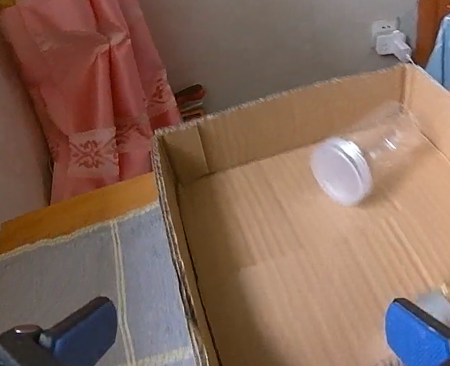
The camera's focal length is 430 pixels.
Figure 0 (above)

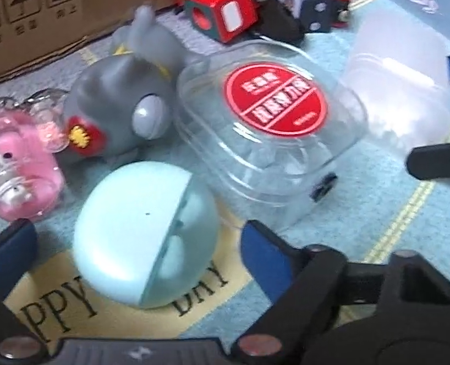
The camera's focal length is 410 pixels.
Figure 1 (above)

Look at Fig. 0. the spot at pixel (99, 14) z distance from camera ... 63.0 centimetres
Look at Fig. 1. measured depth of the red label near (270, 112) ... 15.8 centimetres
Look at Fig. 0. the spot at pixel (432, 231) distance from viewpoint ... 30.4 centimetres
